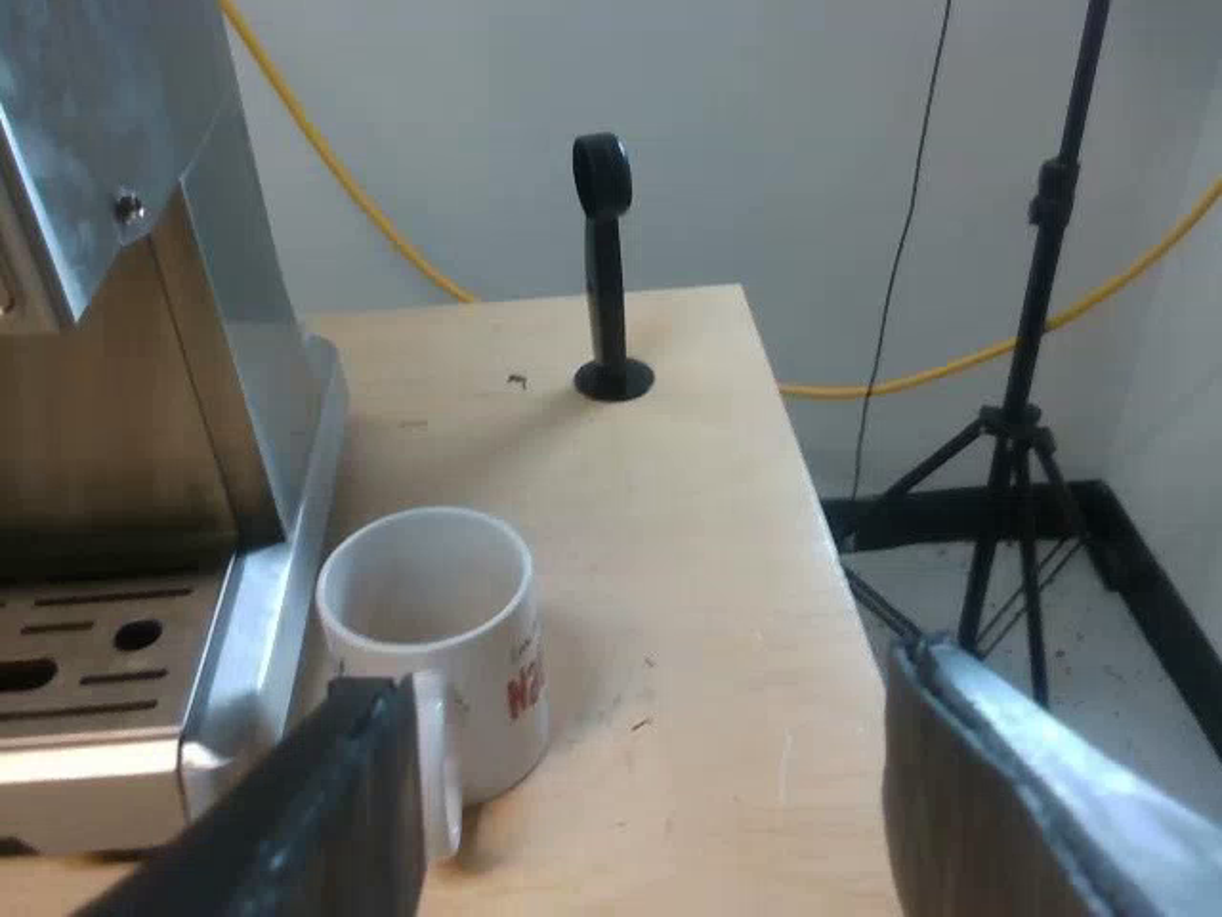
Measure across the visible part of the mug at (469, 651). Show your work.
Real size ≈ 7.9 cm
Endpoints: (337, 672), (543, 640)
Apparent size = sqrt((543 - 337)^2 + (672 - 640)^2) = 208 px
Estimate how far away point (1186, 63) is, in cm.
133.0
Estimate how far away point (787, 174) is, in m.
1.372
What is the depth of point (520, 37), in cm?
124.3
